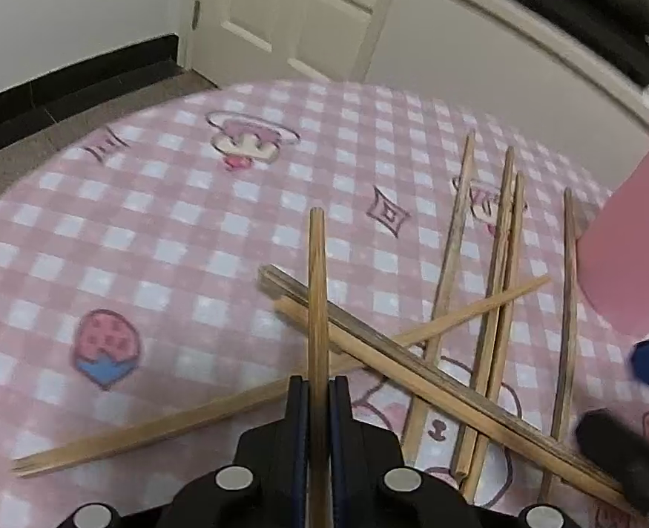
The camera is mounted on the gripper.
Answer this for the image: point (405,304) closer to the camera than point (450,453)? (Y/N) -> N.
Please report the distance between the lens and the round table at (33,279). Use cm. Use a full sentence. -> The depth at the round table at (33,279) is 16.0 centimetres.
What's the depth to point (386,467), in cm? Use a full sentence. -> Point (386,467) lies at roughly 8.4 centimetres from the camera.
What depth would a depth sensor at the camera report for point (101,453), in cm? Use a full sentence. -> The depth at point (101,453) is 12.7 centimetres.
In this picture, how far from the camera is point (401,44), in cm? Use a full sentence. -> The camera is separated from point (401,44) by 52.3 centimetres.
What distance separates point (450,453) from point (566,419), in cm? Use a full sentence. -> The straight-line distance between point (450,453) and point (566,419) is 6.6 centimetres.
